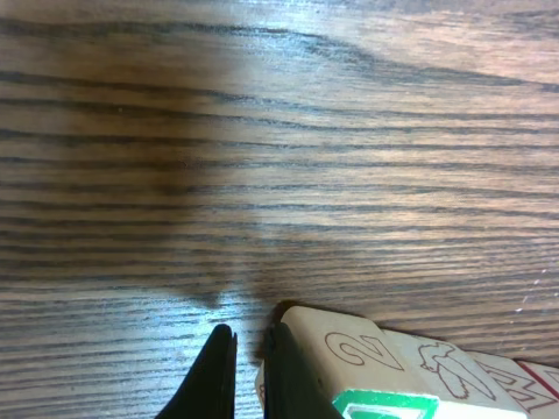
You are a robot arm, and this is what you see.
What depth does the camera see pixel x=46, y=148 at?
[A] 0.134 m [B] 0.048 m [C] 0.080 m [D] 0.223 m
C
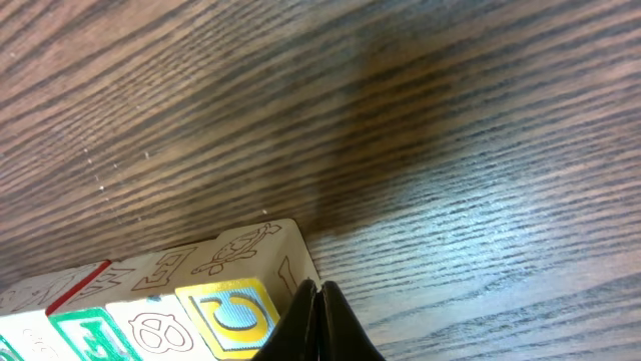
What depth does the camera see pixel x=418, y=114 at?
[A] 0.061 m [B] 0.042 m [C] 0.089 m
C
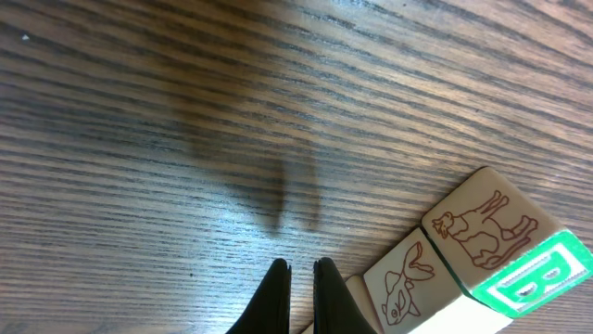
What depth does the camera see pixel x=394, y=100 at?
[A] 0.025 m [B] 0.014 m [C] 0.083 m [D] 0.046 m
C
